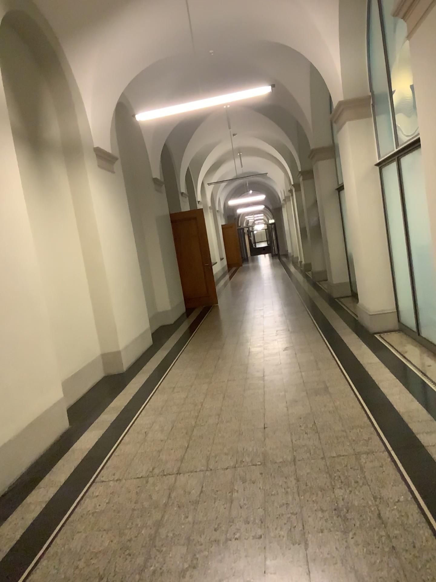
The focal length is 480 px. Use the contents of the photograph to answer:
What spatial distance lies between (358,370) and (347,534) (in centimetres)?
261

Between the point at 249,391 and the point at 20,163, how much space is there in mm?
3000

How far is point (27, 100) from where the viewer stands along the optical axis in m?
4.70

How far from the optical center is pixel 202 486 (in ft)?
10.0

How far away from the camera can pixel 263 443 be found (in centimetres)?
356

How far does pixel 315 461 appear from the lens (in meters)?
3.17

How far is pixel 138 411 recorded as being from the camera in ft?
15.2

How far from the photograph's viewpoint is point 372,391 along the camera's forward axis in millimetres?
4270

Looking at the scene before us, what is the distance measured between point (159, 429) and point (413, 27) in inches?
144

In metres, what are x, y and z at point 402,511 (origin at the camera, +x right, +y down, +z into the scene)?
(0.95, 1.15, 2.51)

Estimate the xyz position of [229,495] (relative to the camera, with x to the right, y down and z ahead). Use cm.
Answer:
(6, 124, 291)

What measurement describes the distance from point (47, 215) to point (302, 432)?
3209 mm

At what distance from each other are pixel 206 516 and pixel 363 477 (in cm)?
96

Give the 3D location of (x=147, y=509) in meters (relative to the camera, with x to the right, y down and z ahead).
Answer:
(-0.43, 1.32, 2.90)

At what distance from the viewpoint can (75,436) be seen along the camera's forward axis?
4.25 metres

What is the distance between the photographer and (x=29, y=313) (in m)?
4.19

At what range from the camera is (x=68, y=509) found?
3057 millimetres
